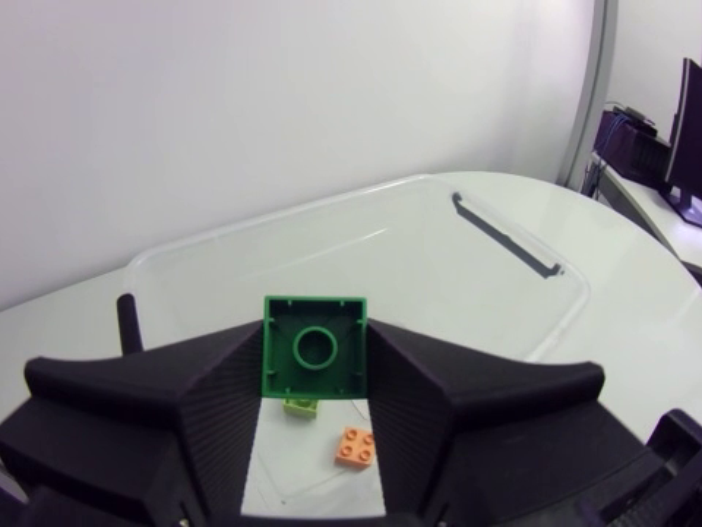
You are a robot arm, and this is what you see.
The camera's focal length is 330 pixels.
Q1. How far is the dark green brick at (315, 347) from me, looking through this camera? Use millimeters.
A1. The depth is 101 mm.

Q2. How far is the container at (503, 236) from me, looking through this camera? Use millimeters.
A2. The depth is 261 mm.

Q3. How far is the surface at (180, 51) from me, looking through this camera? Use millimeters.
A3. The depth is 309 mm.

